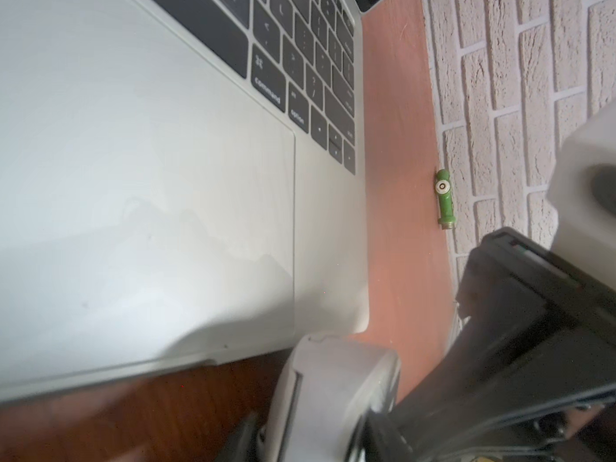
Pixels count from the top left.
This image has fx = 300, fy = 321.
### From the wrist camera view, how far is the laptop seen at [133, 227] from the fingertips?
~7.6 cm.

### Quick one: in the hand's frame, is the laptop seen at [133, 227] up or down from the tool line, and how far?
Up: 6.0 cm.

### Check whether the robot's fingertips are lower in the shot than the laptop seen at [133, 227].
Yes.

